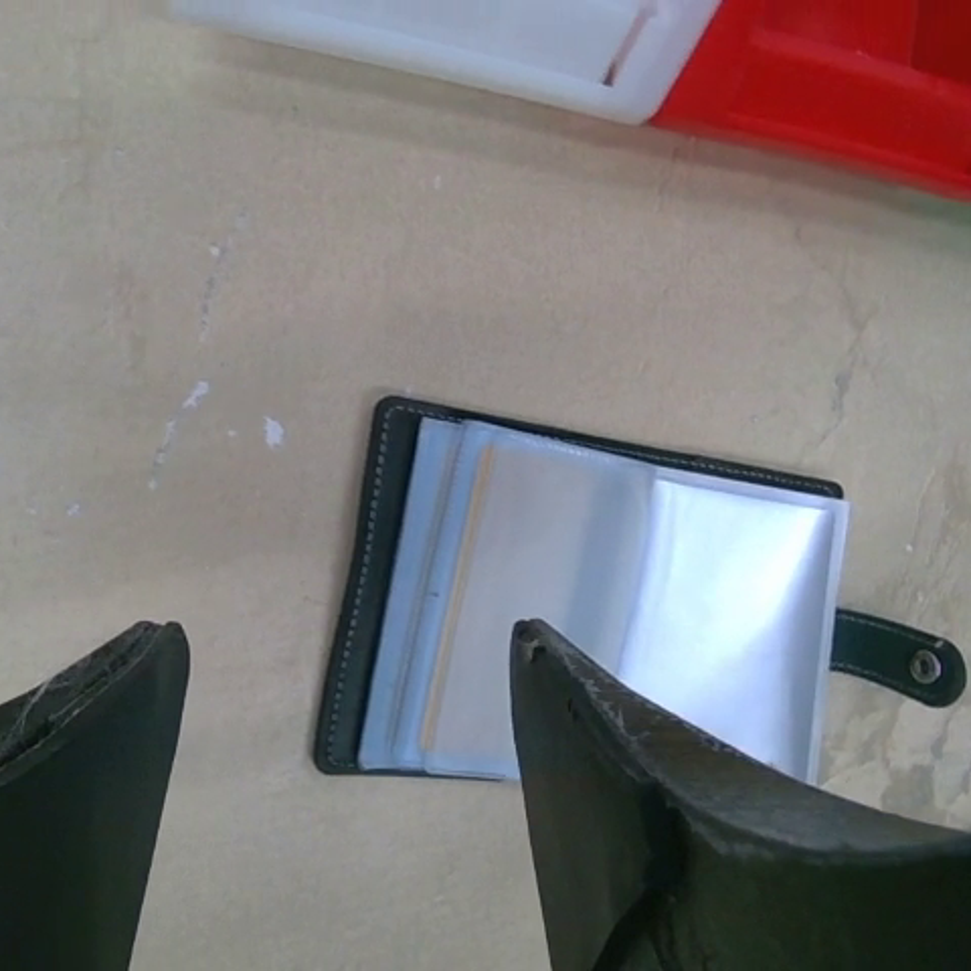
Forward distance along the approach axis, fingertips to the black card holder seen at column 903, row 658 (centimetres)? Tell me briefly. Around 6.6 centimeters to go.
How far must the arm move sideways so the gripper is aligned with the black card holder seen at column 903, row 658 (centimetres)? Tell me briefly. Should be 17.3 centimeters right.
